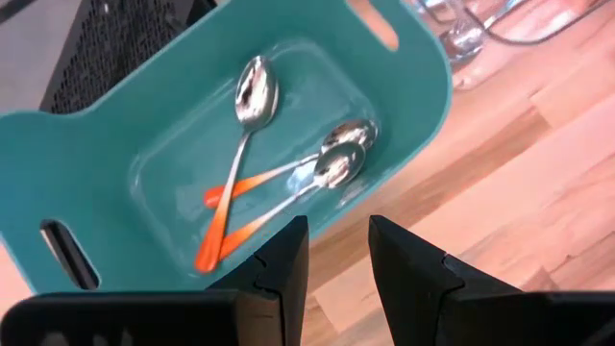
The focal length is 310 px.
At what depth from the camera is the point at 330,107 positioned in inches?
11.72

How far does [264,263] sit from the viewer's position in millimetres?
70

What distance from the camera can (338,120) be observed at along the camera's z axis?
295mm

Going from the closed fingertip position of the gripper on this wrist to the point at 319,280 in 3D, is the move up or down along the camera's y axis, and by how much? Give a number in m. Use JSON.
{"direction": "down", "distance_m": 0.075}

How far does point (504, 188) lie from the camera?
280 mm

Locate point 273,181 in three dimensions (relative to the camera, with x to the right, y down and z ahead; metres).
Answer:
(-0.035, 0.004, 0.295)

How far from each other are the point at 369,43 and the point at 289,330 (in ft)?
0.72

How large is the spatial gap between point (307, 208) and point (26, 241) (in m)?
0.20

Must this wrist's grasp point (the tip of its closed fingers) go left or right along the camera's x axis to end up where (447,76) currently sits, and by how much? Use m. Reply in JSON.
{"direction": "right", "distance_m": 0.067}

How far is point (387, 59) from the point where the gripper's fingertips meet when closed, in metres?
0.17

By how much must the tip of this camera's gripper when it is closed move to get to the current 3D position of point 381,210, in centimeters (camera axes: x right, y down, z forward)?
(5.5, 1.2, 17.7)

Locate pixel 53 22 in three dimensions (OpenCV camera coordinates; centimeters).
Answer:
(-107.5, -64.3, 128.7)

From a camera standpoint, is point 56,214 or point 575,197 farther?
point 575,197

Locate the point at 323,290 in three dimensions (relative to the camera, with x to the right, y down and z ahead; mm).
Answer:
(12, 104, 281)

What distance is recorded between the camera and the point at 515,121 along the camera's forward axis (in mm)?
286

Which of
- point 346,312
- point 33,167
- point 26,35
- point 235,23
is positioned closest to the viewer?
point 33,167

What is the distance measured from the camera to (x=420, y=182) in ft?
0.94

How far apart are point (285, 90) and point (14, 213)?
223 mm

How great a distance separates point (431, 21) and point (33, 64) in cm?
162.6

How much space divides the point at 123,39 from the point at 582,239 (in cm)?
78.8

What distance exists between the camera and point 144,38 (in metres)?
0.62

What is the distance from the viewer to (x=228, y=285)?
6.1 cm

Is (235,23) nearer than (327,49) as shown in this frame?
Yes

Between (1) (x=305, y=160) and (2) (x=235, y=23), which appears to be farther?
(1) (x=305, y=160)

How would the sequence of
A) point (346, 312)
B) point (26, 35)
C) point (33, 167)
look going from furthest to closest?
point (26, 35)
point (346, 312)
point (33, 167)

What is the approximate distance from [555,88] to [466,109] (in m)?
0.08

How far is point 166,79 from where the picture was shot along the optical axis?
0.849 ft
